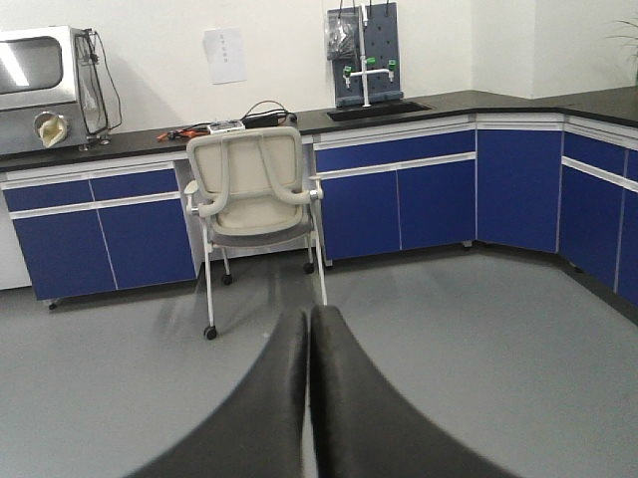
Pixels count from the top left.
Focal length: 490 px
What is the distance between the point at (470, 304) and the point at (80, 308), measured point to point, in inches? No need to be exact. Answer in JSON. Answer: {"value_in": 73}
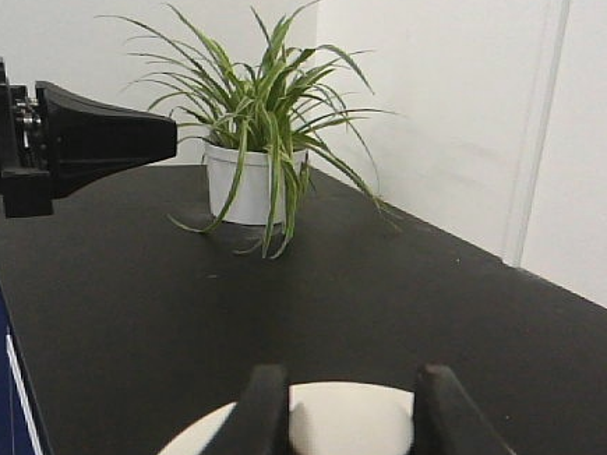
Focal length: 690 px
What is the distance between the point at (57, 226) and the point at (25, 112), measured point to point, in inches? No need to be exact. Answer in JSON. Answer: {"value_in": 29}
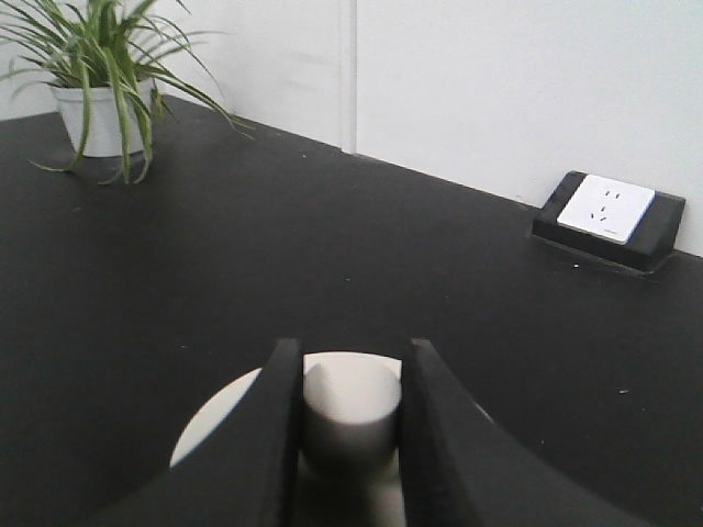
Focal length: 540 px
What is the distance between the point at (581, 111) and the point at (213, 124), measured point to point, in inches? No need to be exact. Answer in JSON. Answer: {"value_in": 31}
